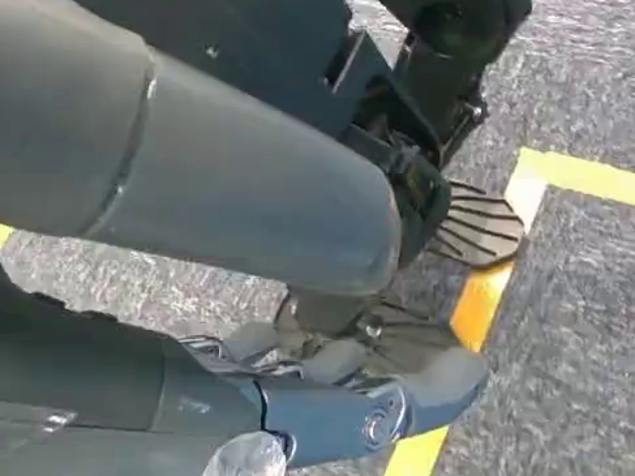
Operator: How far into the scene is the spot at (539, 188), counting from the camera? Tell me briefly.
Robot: From the viewpoint of this photo, the spot at (539, 188) is 71.8 cm away.
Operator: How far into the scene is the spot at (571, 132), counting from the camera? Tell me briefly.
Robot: From the viewpoint of this photo, the spot at (571, 132) is 72.7 cm away.
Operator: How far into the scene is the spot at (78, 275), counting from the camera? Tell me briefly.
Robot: From the viewpoint of this photo, the spot at (78, 275) is 86.1 cm away.
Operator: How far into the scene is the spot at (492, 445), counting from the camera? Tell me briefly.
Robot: From the viewpoint of this photo, the spot at (492, 445) is 64.0 cm away.
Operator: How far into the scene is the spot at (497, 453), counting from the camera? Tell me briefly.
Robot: From the viewpoint of this photo, the spot at (497, 453) is 63.6 cm away.
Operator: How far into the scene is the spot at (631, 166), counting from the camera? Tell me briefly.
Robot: From the viewpoint of this photo, the spot at (631, 166) is 69.5 cm away.
